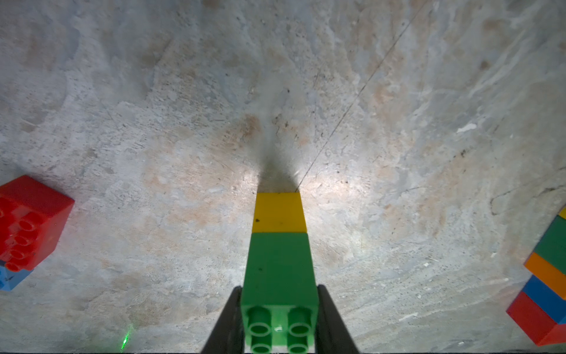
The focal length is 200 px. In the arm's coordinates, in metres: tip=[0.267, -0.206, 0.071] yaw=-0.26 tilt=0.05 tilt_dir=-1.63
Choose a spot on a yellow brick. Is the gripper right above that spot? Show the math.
Yellow brick: pixel (278, 214)
Spot straight below the gripper: (279, 293)
Gap right in the picture ~ 0.000 m
Gap up in the picture ~ 0.013 m
Picture right, in the arm's axes = (cos(yaw), sin(yaw)) = (cos(-0.26), sin(-0.26)) = (0.966, -0.257)
Picture up, in the arm's axes = (-sin(yaw), cos(yaw)) = (0.257, 0.966)
Move = gap right * picture right + gap up * picture up = 0.000 * (0.966, -0.257) + 0.013 * (0.257, 0.966) = (0.003, 0.013) m
New position = tip + move = (0.267, -0.206) + (0.003, 0.013) = (0.270, -0.193) m
Distance to move = sqrt(0.003**2 + 0.013**2) = 0.013 m
Lined up (within 0.02 m)? 0.013 < 0.02, so yes
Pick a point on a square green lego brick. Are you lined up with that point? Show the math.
Square green lego brick: pixel (280, 294)
Spot straight below the gripper: (279, 293)
Gap right in the picture ~ -0.001 m
Gap up in the picture ~ 0.014 m
Picture right, in the arm's axes = (cos(yaw), sin(yaw)) = (cos(-0.26), sin(-0.26)) = (0.966, -0.257)
Picture up, in the arm's axes = (-sin(yaw), cos(yaw)) = (0.257, 0.966)
Move = gap right * picture right + gap up * picture up = -0.001 * (0.966, -0.257) + 0.014 * (0.257, 0.966) = (0.003, 0.014) m
New position = tip + move = (0.267, -0.206) + (0.003, 0.014) = (0.270, -0.192) m
Distance to move = sqrt(0.003**2 + 0.014**2) = 0.014 m
Lined up (within 0.02 m)? 0.014 < 0.02, so yes
